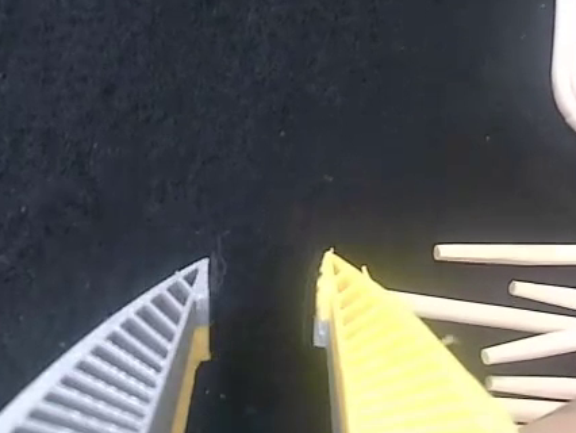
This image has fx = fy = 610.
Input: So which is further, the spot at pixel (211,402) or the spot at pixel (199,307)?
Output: the spot at pixel (211,402)
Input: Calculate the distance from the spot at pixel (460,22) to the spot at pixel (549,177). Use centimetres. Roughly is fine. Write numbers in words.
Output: five centimetres
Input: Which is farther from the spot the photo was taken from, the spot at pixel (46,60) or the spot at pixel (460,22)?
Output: the spot at pixel (460,22)
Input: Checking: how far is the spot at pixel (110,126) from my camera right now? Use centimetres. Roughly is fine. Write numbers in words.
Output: fifteen centimetres
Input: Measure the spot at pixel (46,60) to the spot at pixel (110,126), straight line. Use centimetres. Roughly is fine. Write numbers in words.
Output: two centimetres
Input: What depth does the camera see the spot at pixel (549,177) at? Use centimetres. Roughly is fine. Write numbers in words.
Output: seventeen centimetres
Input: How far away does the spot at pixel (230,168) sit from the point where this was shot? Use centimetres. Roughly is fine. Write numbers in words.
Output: fifteen centimetres
